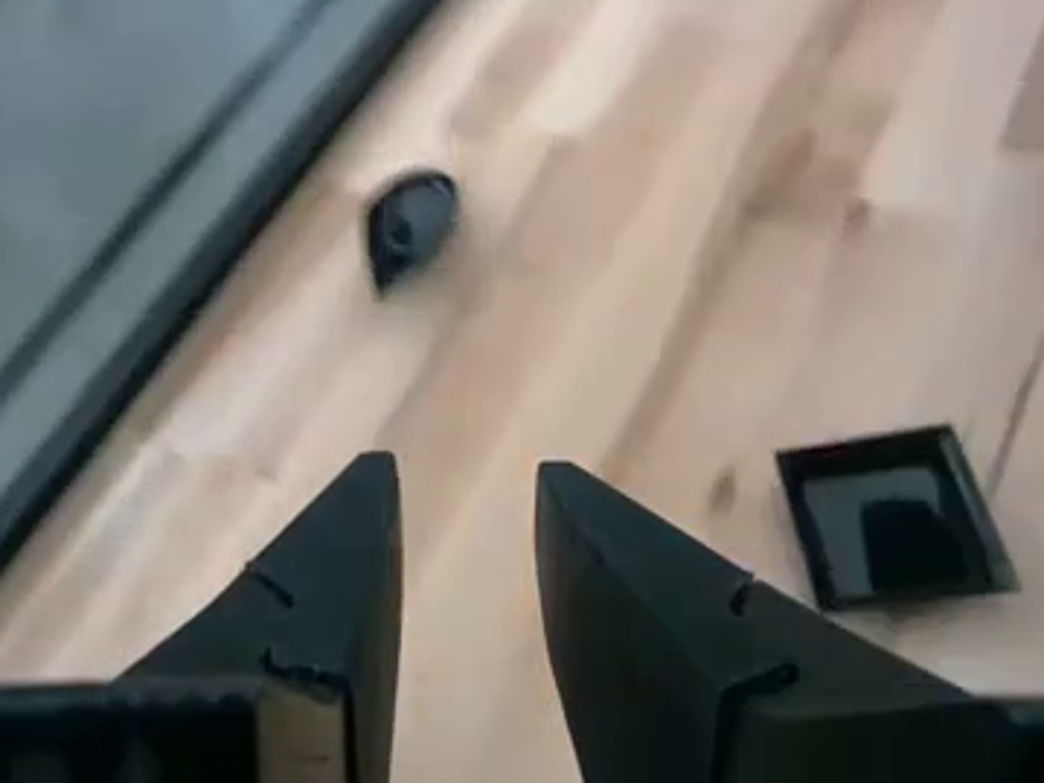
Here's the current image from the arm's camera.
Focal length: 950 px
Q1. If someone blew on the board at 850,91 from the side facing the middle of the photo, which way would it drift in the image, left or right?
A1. Right

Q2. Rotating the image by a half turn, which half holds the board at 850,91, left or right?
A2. Left

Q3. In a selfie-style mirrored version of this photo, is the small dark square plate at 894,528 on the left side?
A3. Yes

